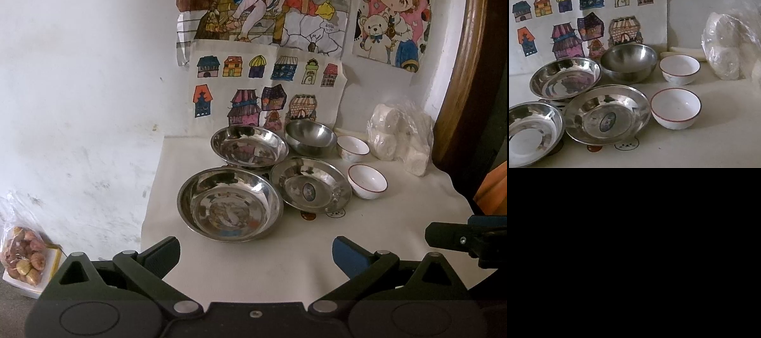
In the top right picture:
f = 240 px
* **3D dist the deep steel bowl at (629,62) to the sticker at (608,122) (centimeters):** 17.0
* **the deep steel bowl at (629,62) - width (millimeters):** 125
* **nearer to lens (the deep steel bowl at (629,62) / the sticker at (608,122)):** sticker
